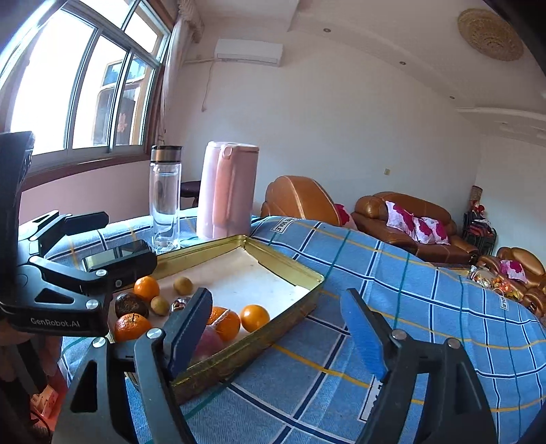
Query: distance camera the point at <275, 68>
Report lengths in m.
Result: 1.93 metres
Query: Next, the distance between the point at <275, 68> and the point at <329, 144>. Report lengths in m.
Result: 1.19 metres
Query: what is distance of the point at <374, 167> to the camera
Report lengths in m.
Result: 2.53 metres
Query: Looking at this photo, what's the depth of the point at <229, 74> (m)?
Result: 1.91 metres
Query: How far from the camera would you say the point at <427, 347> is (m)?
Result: 0.07 metres
